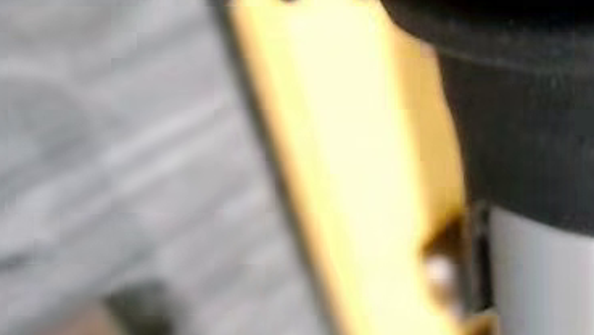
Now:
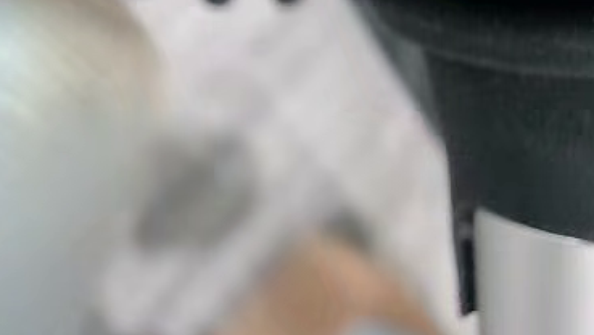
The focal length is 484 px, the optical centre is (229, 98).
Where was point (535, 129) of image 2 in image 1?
on the gripper
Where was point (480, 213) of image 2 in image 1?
on the gripper
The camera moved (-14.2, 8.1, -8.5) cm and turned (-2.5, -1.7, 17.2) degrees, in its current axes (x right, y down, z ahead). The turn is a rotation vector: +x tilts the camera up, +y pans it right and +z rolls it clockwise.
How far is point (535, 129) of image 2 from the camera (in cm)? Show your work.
Match in image 1: it moves with the camera, so can't triangulate
Estimated depth ≈ 6.7 cm
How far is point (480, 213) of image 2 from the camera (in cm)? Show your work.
Match in image 1: it moves with the camera, so can't triangulate
Estimated depth ≈ 8.2 cm
